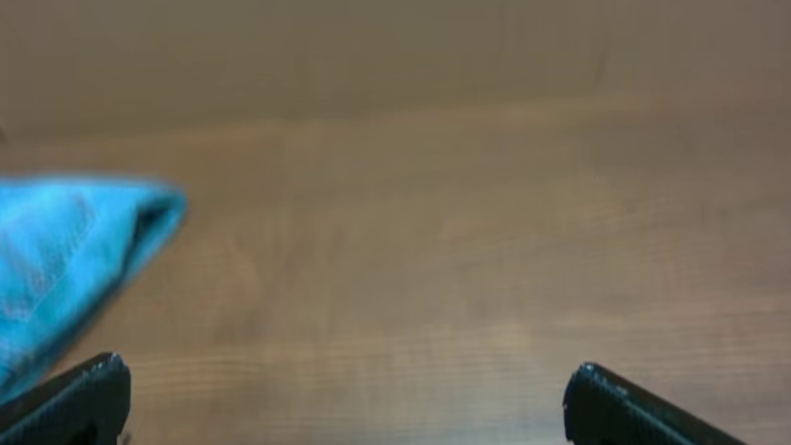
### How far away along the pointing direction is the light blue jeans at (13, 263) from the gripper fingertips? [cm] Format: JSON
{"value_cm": 21.5}

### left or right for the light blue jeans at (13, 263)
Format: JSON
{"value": "left"}

